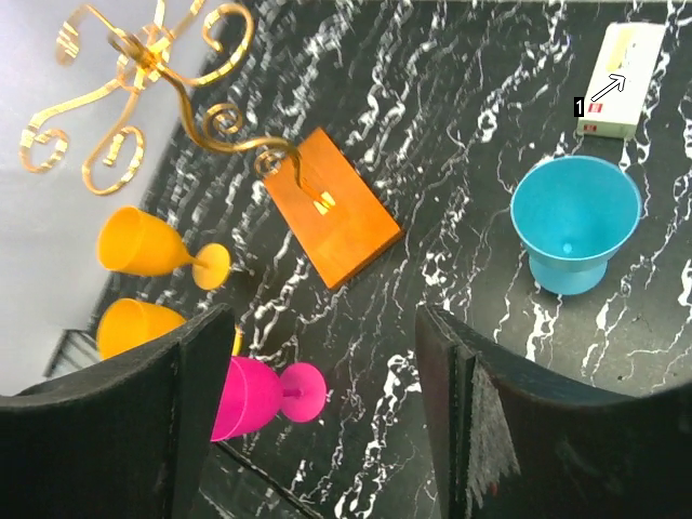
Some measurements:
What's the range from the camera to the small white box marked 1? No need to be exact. 44 centimeters
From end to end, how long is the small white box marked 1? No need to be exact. 12 centimeters
